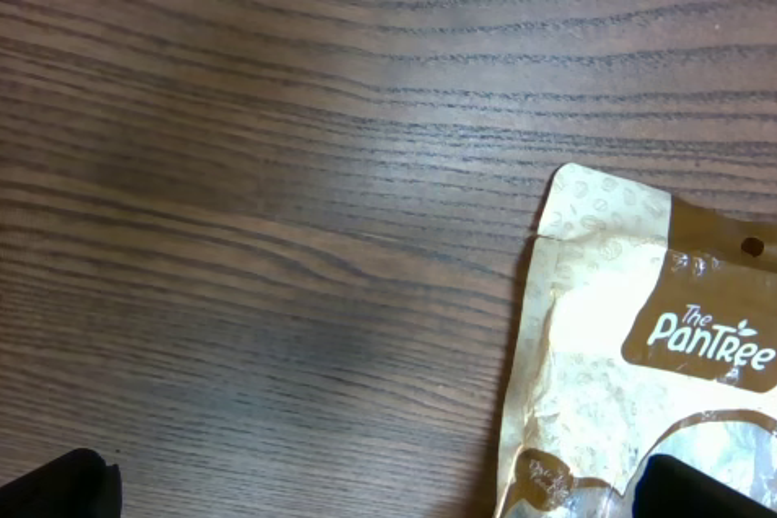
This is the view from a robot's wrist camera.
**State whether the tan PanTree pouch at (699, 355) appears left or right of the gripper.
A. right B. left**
A. right

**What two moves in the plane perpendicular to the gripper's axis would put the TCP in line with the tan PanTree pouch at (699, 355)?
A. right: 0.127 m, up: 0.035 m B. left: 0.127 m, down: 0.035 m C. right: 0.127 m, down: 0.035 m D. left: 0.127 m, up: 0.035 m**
C. right: 0.127 m, down: 0.035 m

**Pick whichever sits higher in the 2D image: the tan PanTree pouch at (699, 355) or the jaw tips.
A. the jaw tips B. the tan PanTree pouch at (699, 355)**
B. the tan PanTree pouch at (699, 355)

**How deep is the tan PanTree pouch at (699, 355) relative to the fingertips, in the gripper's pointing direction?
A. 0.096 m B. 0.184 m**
A. 0.096 m

